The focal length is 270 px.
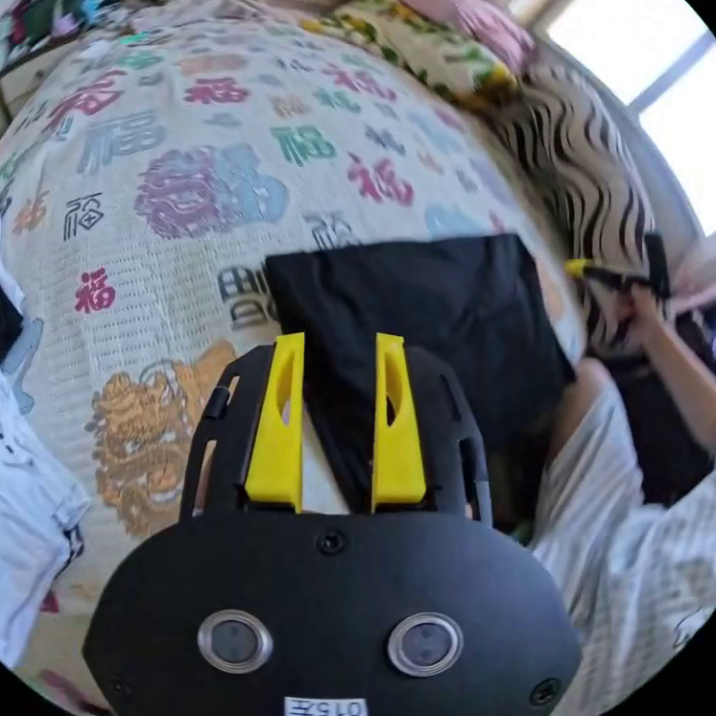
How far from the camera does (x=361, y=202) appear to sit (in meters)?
0.390

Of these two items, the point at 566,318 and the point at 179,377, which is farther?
the point at 566,318

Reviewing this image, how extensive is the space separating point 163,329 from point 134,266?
89 millimetres

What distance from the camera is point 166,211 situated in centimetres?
25.8

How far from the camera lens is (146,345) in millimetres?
234

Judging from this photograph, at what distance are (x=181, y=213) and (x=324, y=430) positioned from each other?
0.323 m

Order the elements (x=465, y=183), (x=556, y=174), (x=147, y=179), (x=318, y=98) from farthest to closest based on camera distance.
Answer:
(x=556, y=174)
(x=465, y=183)
(x=318, y=98)
(x=147, y=179)

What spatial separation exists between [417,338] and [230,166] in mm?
377

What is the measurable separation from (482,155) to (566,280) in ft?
1.645

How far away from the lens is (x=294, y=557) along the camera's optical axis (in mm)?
46

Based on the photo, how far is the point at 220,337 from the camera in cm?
26.9

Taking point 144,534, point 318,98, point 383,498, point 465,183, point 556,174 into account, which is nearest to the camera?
point 383,498

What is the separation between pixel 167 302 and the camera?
0.252 metres

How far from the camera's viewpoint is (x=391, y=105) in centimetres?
53.8

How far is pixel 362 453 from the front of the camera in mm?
300

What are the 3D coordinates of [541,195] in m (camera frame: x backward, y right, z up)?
(-0.871, 0.809, 0.668)

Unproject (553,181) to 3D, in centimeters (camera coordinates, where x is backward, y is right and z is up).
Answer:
(-80.2, 83.8, 70.2)

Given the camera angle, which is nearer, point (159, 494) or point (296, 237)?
point (159, 494)

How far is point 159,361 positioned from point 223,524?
0.864 ft

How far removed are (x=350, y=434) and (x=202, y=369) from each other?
0.177 meters

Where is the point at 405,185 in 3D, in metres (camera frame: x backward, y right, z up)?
(-0.444, 0.096, 0.324)

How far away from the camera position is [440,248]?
41.6cm

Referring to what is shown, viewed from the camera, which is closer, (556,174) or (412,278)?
(412,278)
